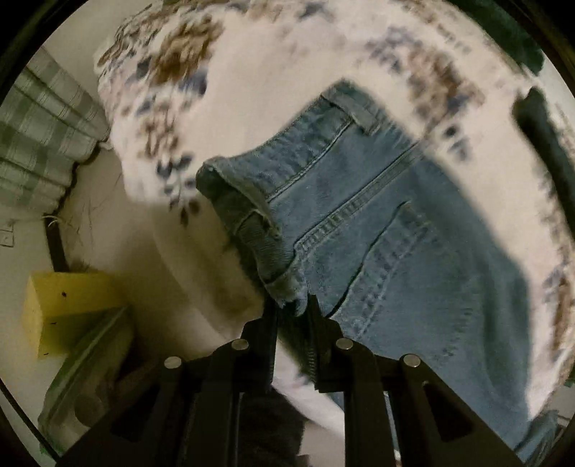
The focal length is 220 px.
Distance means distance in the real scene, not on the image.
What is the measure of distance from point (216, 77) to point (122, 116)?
0.518 ft

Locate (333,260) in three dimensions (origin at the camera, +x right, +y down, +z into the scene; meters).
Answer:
(0.032, 0.013, 0.150)

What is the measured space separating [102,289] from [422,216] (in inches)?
39.42

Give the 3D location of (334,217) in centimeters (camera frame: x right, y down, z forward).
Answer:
(3.3, -1.7, 15.2)

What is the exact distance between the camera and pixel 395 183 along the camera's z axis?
15.3cm

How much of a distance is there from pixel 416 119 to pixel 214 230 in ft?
0.73

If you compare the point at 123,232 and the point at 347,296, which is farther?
the point at 123,232

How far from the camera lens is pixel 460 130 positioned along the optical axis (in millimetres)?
167

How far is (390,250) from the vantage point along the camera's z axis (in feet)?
0.51

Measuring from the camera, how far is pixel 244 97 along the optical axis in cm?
18.1

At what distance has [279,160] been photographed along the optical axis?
0.502ft

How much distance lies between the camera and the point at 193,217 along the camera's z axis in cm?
17.1

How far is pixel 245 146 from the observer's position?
173 mm

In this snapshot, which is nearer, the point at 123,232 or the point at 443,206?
the point at 443,206

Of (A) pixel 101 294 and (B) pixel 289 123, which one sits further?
(A) pixel 101 294

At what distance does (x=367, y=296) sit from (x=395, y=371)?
9.1 centimetres

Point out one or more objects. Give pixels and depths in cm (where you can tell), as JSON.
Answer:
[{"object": "white floral sheet", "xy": [258, 86], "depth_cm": 18.0}, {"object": "yellow foam block", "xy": [64, 309]}]

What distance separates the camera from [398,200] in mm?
154
